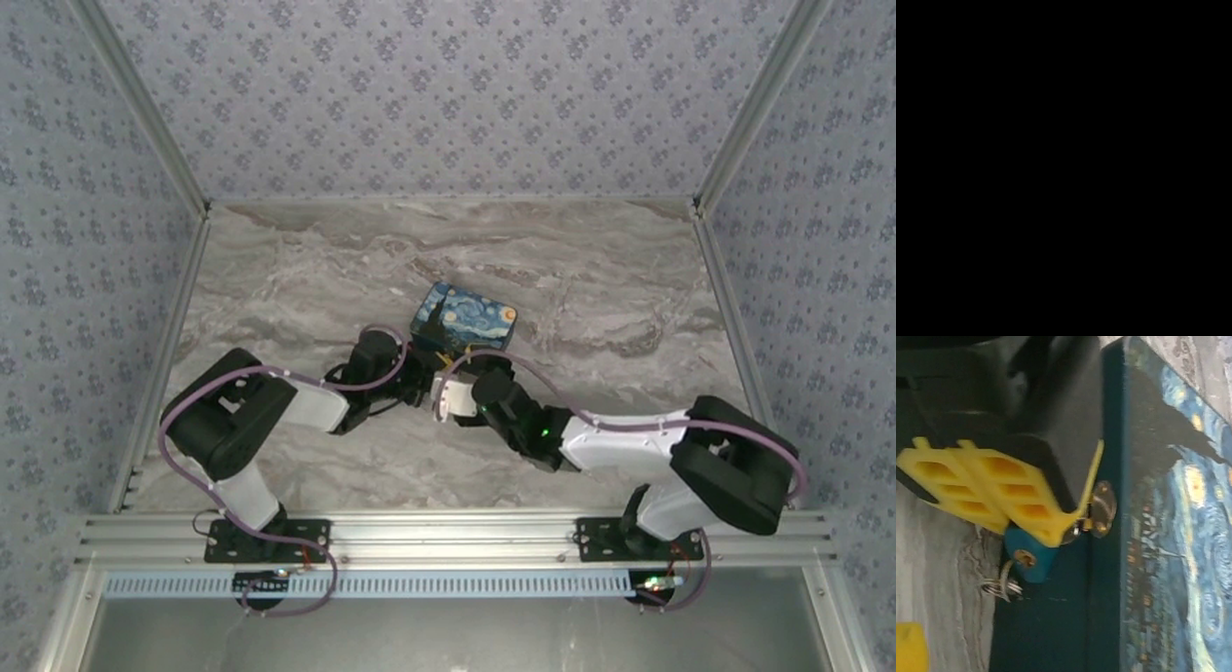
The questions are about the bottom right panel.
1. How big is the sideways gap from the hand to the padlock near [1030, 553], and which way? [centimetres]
2.0 centimetres left
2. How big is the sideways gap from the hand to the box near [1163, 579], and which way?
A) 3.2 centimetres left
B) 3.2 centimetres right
B)
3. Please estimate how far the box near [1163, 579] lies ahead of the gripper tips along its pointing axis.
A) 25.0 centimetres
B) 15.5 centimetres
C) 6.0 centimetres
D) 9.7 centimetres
C)
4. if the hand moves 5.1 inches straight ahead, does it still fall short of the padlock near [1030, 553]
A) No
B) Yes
A)
